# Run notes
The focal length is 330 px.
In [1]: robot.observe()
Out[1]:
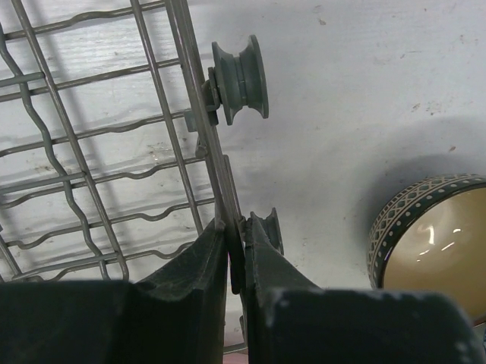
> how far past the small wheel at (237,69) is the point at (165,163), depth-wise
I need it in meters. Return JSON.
{"result_m": 0.106}
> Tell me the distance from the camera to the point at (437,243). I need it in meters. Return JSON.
{"result_m": 0.249}
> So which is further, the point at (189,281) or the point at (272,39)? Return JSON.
{"result": "point at (272,39)"}
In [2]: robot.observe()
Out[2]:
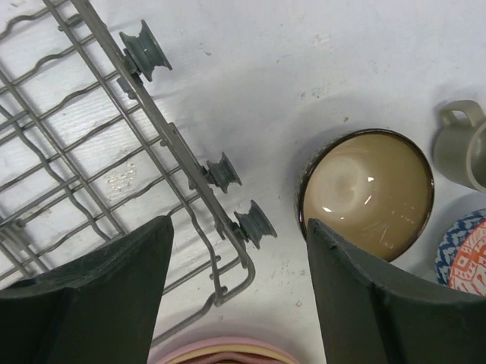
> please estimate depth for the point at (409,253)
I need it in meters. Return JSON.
{"result_m": 0.332}
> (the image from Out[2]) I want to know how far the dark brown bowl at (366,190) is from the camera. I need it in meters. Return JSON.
{"result_m": 0.297}
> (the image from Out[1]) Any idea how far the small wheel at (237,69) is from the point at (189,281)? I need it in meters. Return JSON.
{"result_m": 0.069}
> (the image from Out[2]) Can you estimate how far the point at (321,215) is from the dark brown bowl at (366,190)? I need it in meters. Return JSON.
{"result_m": 0.047}
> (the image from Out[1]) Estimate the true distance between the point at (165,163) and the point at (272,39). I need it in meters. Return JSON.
{"result_m": 0.101}
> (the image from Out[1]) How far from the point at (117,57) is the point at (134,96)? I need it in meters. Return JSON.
{"result_m": 0.022}
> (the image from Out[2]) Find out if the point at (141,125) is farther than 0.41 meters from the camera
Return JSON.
{"result": false}
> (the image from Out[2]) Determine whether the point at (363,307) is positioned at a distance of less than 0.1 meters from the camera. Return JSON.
{"result": true}
